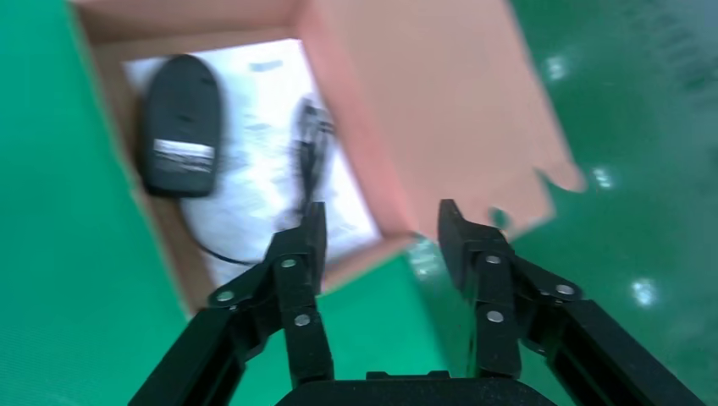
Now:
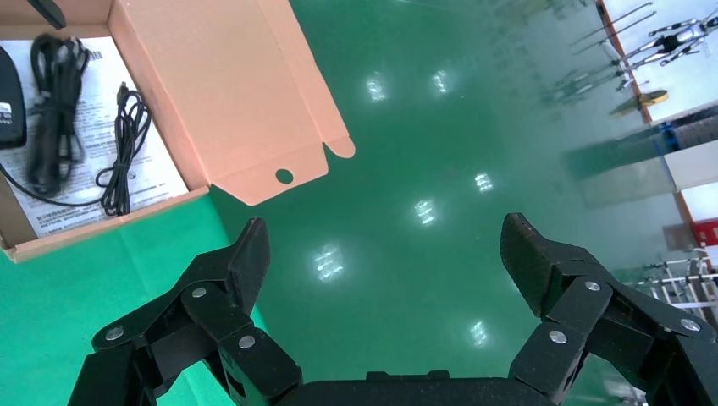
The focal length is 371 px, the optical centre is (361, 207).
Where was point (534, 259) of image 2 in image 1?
on the gripper
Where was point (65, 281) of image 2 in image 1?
hidden
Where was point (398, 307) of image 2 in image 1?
hidden
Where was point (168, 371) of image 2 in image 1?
on the gripper
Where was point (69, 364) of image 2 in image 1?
out of view
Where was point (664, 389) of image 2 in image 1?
on the gripper
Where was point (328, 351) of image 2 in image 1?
out of view
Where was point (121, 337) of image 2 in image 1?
on the gripper
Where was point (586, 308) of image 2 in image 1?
on the gripper
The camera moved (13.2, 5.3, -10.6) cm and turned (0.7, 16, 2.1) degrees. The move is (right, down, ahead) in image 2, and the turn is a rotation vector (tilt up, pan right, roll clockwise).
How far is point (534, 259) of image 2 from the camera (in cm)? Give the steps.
Match in image 1: it moves with the camera, so can't triangulate
Depth by eye: about 12.4 cm
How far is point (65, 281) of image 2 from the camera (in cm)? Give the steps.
Match in image 1: hidden, so can't triangulate
Depth by eye: about 35.9 cm
